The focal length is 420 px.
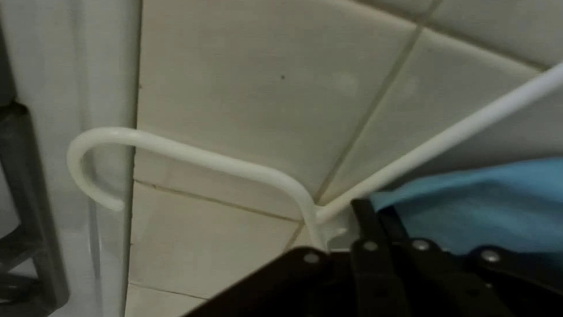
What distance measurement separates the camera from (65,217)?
0.228 meters

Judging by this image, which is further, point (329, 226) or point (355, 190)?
point (329, 226)

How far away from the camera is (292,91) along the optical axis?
0.483ft

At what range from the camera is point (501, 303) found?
0.298 feet

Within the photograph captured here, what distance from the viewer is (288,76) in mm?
143

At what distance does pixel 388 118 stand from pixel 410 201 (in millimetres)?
38

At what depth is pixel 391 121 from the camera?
15.2cm

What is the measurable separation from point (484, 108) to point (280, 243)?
12.3cm

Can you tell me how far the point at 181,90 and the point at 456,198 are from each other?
11.2 centimetres

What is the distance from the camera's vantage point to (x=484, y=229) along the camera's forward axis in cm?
16.7

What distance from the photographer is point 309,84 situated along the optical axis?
0.472 feet

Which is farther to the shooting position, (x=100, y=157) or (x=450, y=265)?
(x=100, y=157)

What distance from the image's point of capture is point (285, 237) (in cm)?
21.9

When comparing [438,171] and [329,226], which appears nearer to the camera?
[438,171]

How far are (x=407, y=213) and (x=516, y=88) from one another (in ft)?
0.205

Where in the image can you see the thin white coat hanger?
[462, 130]

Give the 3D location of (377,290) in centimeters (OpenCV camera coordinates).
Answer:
(2.2, 3.1, 9.6)

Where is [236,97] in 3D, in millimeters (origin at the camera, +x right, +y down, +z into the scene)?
(-16, -22, 152)
